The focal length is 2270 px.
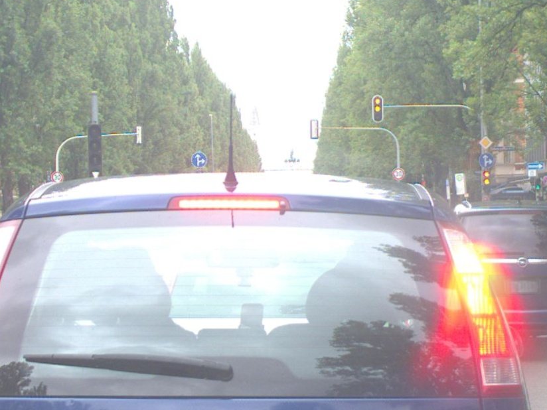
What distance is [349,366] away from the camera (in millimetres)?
5903

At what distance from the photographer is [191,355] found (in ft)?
18.2

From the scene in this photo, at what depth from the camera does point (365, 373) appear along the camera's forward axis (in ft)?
19.3

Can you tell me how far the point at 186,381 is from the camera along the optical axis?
215 inches

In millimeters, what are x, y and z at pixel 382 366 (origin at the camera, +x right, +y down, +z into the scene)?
(283, 417, 5895)

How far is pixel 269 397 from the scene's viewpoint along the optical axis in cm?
534

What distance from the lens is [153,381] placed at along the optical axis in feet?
17.5

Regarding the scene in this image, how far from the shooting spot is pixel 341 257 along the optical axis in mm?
5518

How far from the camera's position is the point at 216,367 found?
5.92 m

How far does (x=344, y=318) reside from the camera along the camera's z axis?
19.9 feet
